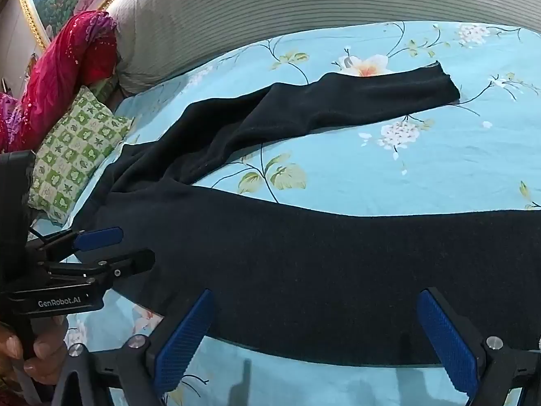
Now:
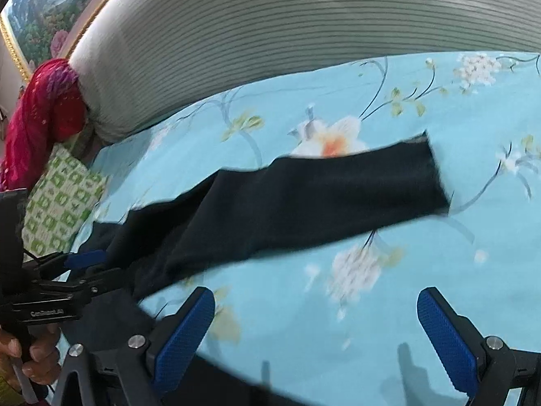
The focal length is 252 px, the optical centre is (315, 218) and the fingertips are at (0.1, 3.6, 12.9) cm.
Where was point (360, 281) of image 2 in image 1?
[405, 137]
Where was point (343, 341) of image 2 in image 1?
[401, 171]
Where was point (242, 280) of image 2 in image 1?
[302, 146]
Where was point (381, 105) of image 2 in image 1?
[401, 50]
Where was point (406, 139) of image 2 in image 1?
[424, 66]
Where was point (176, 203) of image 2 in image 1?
[235, 102]
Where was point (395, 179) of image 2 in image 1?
[420, 82]
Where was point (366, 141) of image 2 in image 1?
[392, 69]
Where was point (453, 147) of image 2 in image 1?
[457, 73]
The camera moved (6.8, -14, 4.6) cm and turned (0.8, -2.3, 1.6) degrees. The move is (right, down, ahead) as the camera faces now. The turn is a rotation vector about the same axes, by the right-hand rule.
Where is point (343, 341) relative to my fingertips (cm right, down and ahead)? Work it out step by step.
Match in image 1: (401, 171)
Lens distortion: too large to triangulate
Depth by eye ~ 17.9 cm
Right of the camera ~ 2.2 cm
Down from the camera ~ 9.6 cm
From the fingertips = (right, down, depth) - fingertips = (2.2, 9.6, 17.9) - (0.1, 3.6, 12.9) = (2.1, 6.0, 5.0) cm
If I closed now, would that point be between the fingertips? no
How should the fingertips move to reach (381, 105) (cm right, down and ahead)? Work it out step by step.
Match in image 1: (401, 50)
Lens distortion: too large to triangulate
Depth by eye ~ 28.3 cm
Right of the camera ~ 8.1 cm
Down from the camera ~ -13.9 cm
From the fingertips = (right, down, depth) - fingertips = (8.1, -13.9, 28.3) - (0.1, 3.6, 12.9) = (8.0, -17.5, 15.4) cm
If I closed now, would that point be between the fingertips? no
